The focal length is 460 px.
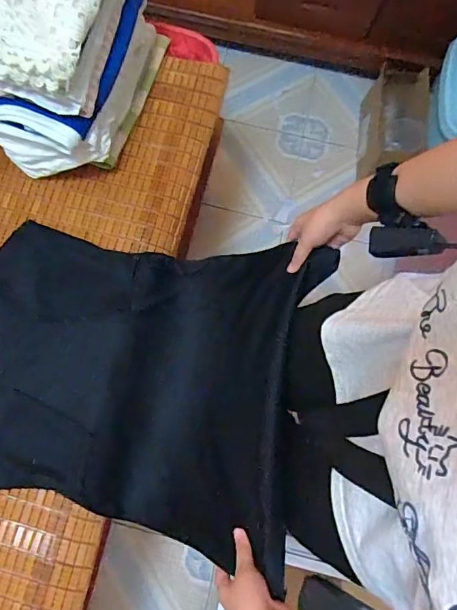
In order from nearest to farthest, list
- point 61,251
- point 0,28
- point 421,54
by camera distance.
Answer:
1. point 0,28
2. point 61,251
3. point 421,54

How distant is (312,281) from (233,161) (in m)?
0.882

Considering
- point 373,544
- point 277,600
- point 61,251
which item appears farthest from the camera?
point 61,251

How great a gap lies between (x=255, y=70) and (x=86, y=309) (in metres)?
1.233

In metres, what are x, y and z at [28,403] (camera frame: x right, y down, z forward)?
(-0.321, 0.156, 0.702)

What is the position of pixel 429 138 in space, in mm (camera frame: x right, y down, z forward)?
(556, -475, 1381)

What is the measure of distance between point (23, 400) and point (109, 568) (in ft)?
2.177

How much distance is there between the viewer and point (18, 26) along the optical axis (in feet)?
1.906

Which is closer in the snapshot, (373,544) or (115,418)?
(373,544)

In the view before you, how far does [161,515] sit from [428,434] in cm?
47.8

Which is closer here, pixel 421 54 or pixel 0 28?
pixel 0 28

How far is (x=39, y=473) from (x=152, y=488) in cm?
17.7

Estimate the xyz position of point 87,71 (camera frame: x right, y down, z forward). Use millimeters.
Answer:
(-209, -343, 643)

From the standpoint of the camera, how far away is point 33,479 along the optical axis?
67.5 centimetres

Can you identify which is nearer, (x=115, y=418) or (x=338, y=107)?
(x=115, y=418)

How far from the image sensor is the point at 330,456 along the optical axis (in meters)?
0.617

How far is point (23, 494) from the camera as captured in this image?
2.204 ft

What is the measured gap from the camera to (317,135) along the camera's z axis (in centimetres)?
156.8

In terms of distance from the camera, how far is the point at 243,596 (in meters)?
0.495

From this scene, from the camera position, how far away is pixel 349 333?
1.496 ft

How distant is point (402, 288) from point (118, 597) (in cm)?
107.4

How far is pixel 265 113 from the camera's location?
1552 millimetres

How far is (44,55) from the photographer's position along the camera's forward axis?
57.6cm
